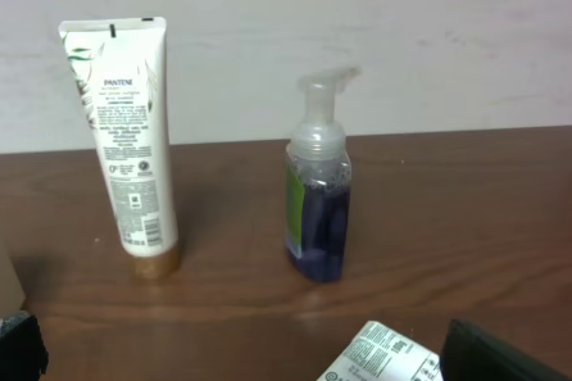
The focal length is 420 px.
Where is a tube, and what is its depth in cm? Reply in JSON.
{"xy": [116, 48], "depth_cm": 28.4}
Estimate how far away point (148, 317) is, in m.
0.327
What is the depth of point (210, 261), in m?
0.384
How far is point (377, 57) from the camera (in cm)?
55.9
